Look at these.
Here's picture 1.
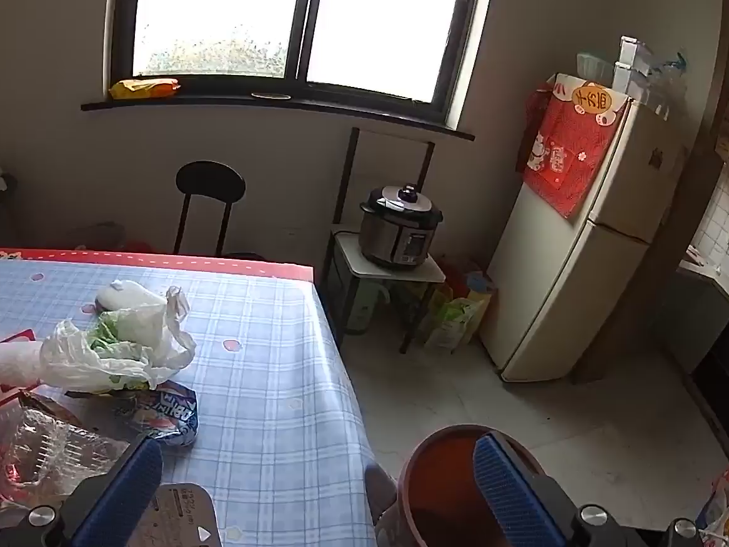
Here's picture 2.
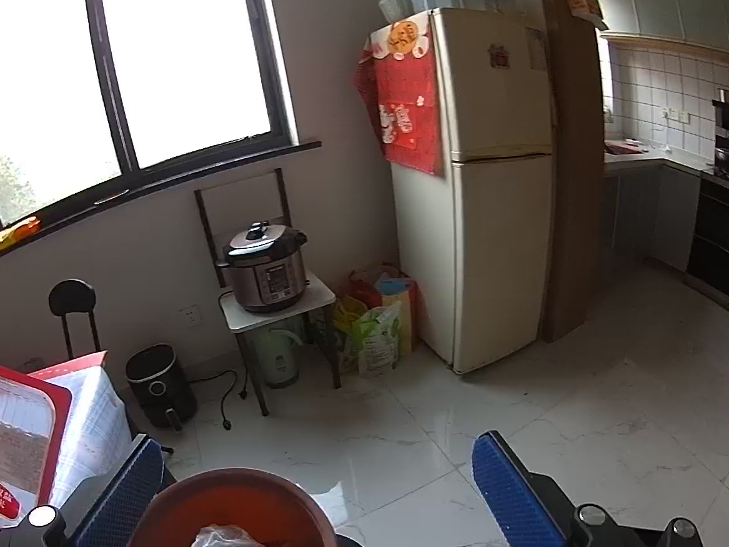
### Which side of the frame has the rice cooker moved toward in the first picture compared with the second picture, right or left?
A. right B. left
A

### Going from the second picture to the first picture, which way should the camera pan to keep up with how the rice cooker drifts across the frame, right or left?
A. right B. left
A

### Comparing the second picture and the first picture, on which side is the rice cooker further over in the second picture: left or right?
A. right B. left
B

